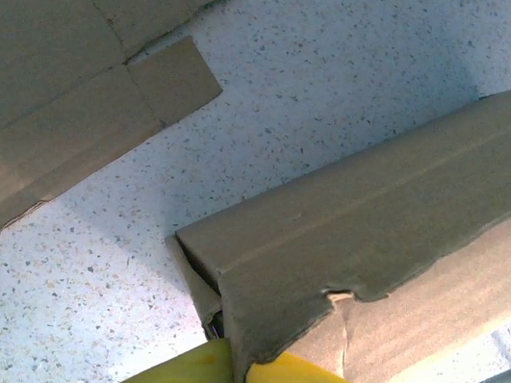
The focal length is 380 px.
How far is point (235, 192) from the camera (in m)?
0.267
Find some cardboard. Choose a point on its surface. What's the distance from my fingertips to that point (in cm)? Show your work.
Where the fingertips would meet: pixel (236, 361), depth ~ 9.3 cm
Cardboard: pixel (32, 161), depth ~ 23.4 cm
Forward = object depth - fingertip depth = 23.4 - 9.3 = 14.1 cm
Right of the fingertips ~ -12.7 cm
Down from the fingertips ~ -7.4 cm
Distance = sqrt(forward**2 + right**2 + down**2) = sqrt(14.1**2 + (-12.7)**2 + (-7.4)**2) = 20.4 cm
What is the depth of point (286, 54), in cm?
26.8
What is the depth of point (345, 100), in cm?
28.1
